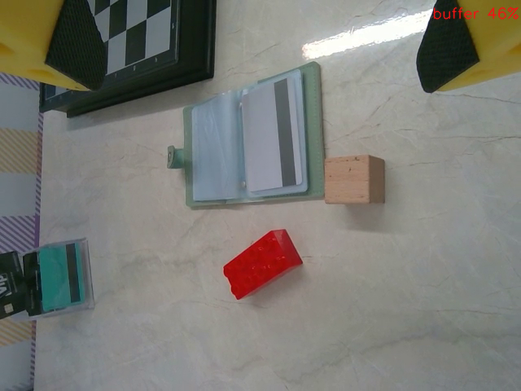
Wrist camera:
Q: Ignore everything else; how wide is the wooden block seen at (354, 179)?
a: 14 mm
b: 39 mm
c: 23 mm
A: b: 39 mm
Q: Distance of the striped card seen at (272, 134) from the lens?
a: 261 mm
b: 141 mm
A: a: 261 mm
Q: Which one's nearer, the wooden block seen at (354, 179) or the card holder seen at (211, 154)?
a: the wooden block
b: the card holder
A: a: the wooden block
